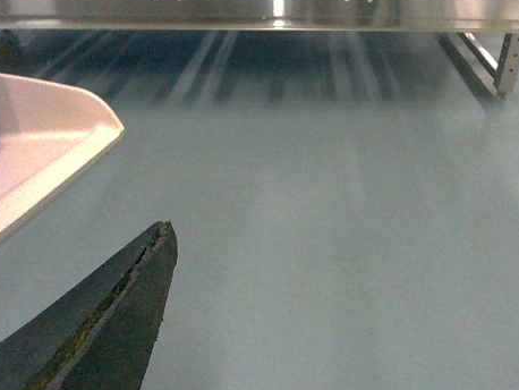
Question: Tell me whether the tray @ (53, 145) is left or right of the end effector. Tell me briefly.
Answer: Left!

Question: If we only count the gripper's forward direction, how far is the tray @ (53, 145) from the fingertips, in meters? Tell me briefly.
Answer: Approx. 0.179 m.

